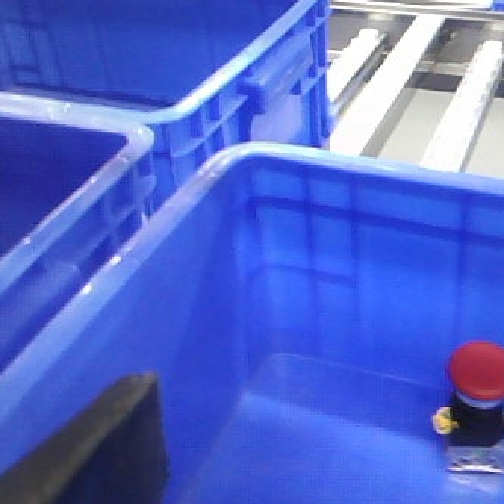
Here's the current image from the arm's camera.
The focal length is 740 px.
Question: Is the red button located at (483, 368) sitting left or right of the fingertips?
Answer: Right

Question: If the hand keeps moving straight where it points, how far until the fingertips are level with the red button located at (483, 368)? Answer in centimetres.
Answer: 24 cm

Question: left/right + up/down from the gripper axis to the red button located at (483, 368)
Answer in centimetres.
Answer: 7 cm to the right and 14 cm down

